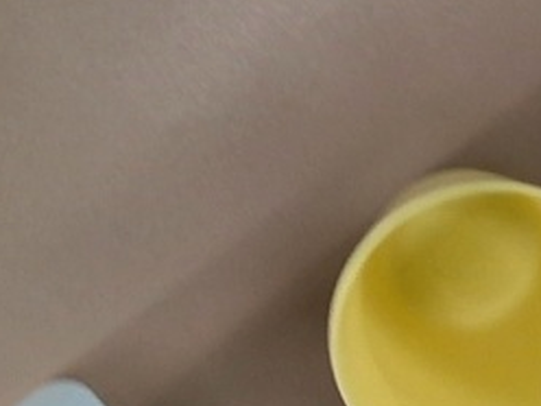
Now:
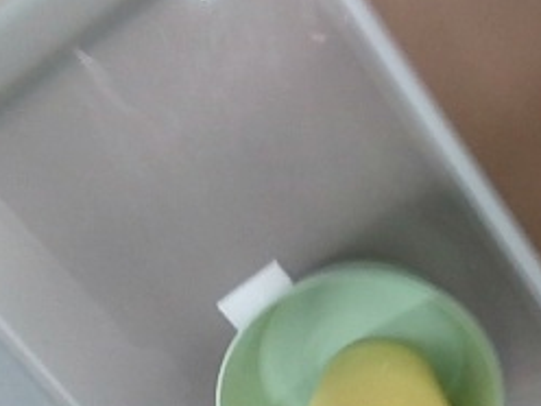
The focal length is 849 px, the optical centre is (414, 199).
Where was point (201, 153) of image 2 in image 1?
out of view
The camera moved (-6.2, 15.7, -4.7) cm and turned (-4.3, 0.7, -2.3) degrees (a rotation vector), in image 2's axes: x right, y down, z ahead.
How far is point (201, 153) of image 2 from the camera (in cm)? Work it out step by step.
Match in image 1: out of view, so can't triangulate
Estimated depth ≈ 37.2 cm
